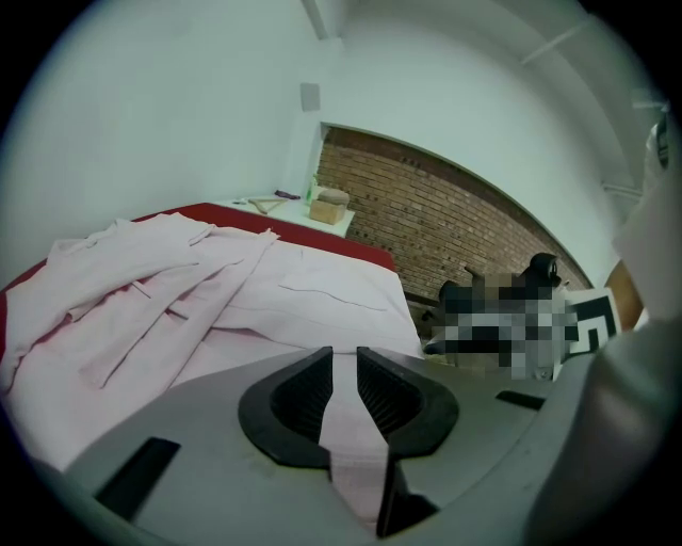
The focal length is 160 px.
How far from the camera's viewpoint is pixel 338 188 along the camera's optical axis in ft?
4.444

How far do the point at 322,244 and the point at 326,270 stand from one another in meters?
0.153

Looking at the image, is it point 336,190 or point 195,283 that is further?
point 336,190

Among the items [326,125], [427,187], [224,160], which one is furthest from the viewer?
[427,187]

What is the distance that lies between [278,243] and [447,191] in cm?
155.0

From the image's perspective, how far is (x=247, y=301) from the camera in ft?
0.597

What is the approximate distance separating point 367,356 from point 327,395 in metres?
0.040

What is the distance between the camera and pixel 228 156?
55.9cm

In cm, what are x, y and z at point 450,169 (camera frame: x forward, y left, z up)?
(114.9, -93.4, 90.1)

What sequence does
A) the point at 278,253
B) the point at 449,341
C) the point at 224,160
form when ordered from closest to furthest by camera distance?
the point at 449,341 < the point at 278,253 < the point at 224,160

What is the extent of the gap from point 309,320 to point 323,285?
0.078 meters

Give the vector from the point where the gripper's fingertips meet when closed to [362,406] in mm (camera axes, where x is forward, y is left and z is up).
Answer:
(5, -7, -66)

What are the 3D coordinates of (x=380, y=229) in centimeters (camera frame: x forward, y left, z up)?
(147.4, -33.6, 37.9)

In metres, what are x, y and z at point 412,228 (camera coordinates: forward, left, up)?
(1.432, -0.638, 0.390)

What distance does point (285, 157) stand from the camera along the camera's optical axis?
3.332 ft

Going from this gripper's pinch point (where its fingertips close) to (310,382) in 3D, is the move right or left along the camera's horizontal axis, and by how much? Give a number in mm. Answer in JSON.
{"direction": "left", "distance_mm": 27}

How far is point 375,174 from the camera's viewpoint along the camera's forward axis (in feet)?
4.166

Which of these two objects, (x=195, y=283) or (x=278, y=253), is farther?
(x=278, y=253)

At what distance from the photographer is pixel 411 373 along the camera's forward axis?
6.9 centimetres

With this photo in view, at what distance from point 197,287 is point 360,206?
141.6cm

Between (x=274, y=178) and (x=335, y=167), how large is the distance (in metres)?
0.562

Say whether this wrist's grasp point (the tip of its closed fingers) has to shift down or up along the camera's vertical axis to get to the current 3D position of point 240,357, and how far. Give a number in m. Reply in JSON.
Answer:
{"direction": "down", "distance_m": 0.028}

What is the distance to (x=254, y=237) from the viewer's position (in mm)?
318

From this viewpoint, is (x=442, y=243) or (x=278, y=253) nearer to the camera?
(x=278, y=253)

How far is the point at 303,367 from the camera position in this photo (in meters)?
0.077

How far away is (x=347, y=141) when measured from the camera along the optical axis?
1171 mm

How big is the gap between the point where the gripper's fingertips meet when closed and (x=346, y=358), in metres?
0.061
